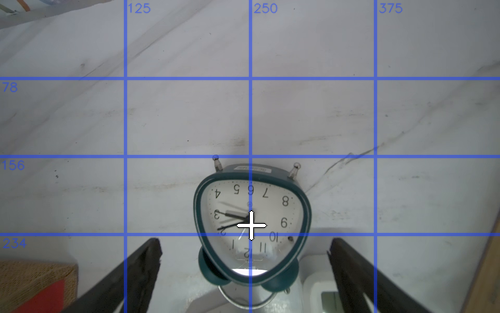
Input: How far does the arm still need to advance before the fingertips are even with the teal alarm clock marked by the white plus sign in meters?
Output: ~0.032 m
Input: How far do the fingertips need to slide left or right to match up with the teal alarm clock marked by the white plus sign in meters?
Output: 0.005 m to the right
